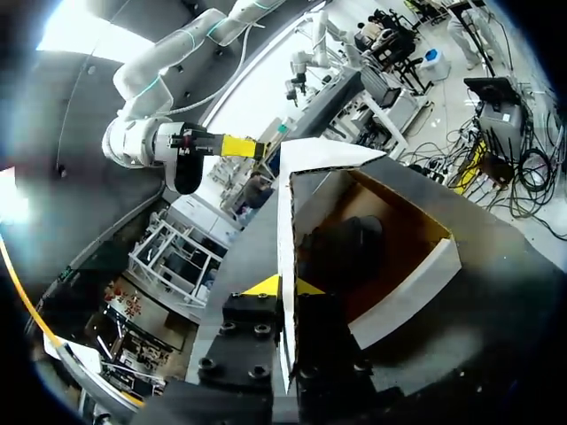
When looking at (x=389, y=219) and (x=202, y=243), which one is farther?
(x=202, y=243)

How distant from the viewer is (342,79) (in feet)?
4.011

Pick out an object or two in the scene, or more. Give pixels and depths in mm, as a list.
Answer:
- dark phone stand (350, 242): 166 mm

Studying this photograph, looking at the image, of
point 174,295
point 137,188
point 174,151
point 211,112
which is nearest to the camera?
point 174,151

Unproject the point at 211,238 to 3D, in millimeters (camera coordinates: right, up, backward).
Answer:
(-1631, -681, -3881)

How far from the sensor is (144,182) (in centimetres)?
370.9

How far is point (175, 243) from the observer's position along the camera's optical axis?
3447 millimetres

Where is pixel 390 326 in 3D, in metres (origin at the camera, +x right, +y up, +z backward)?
(0.066, -0.074, -0.086)

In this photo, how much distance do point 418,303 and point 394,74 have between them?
11.635ft

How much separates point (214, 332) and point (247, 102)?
4.899 meters

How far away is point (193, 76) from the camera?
3.085 metres

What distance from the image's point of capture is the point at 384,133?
155.9 centimetres

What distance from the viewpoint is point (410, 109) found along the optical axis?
1247 mm

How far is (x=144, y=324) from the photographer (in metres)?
2.174

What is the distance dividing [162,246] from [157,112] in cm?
329.0

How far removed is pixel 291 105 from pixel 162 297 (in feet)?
16.642

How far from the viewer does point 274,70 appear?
3.809 meters

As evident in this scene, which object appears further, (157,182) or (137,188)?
(157,182)
